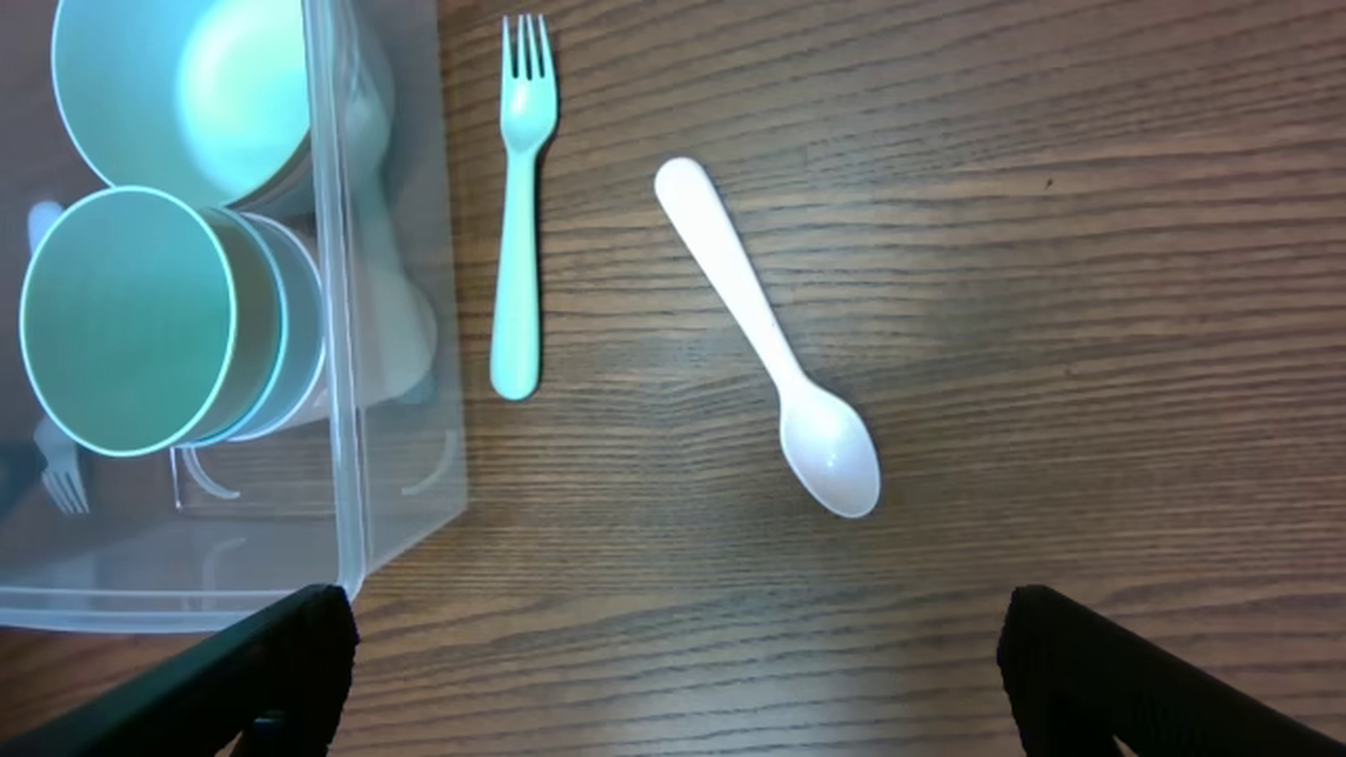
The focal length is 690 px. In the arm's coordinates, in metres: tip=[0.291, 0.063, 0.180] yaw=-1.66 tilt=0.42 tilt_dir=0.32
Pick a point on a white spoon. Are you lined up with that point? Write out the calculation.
White spoon: at (825, 438)
Where the gripper would land: (748, 440)
Offset right in the picture ≈ 0.031 m
Offset up in the picture ≈ 0.004 m
Picture right, in the arm's axes = (cos(yaw), sin(yaw)) = (cos(-1.66), sin(-1.66)) = (-0.089, -0.996)
Picture up, in the arm's axes = (-sin(yaw), cos(yaw)) = (0.996, -0.089)
Move = offset right × picture right + offset up × picture up = 0.031 × (-0.089, -0.996) + 0.004 × (0.996, -0.089) = (0.001, -0.031) m
New position = tip + move = (0.291, 0.063) + (0.001, -0.031) = (0.292, 0.032) m
Distance to move = √(0.001² + (-0.031)²) = 0.031 m
Lined up (within 0.02 m)? 0.031 ≥ 0.02, so no
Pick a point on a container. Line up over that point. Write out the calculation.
Container: at (236, 522)
Where the gripper would land: (748, 440)
Offset right in the picture ≈ -0.248 m
Offset up in the picture ≈ -0.049 m
Picture right, in the arm's axes = (cos(yaw), sin(yaw)) = (cos(-1.66), sin(-1.66)) = (-0.089, -0.996)
Picture up, in the arm's axes = (-sin(yaw), cos(yaw)) = (0.996, -0.089)
Move = offset right × picture right + offset up × picture up = -0.248 × (-0.089, -0.996) + (-0.049) × (0.996, -0.089) = (-0.027, 0.251) m
New position = tip + move = (0.291, 0.063) + (-0.027, 0.251) = (0.264, 0.314) m
Distance to move = √((-0.027)² + 0.251²) = 0.252 m
Lined up already (within 0.02 m)? 0.252 ≥ 0.02, so no
